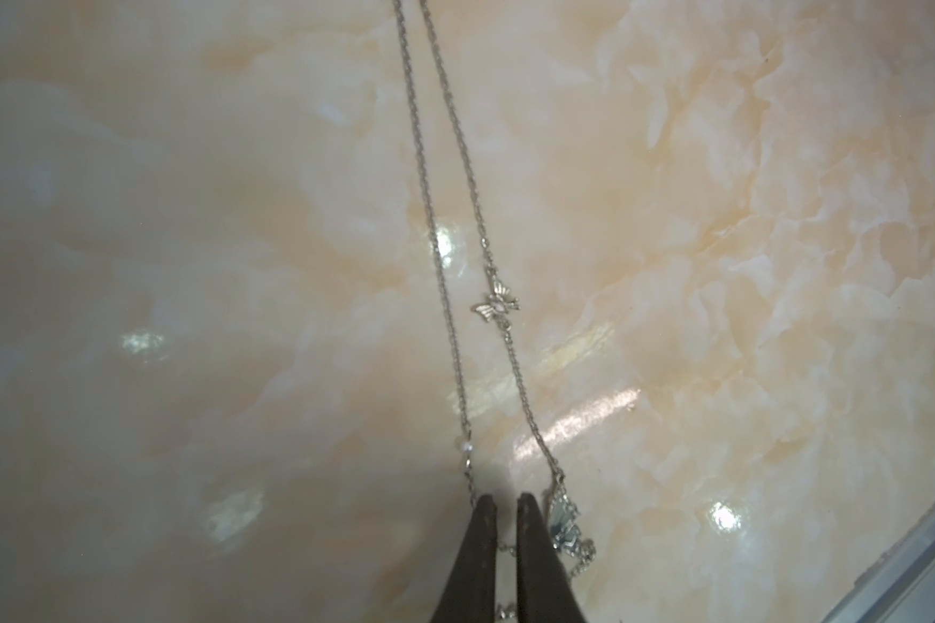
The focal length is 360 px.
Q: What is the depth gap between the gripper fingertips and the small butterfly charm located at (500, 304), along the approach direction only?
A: roughly 31 mm
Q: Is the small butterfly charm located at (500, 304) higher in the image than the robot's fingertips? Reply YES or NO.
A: YES
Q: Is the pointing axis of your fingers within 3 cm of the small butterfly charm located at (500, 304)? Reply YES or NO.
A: NO
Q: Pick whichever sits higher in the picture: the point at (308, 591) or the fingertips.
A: the fingertips
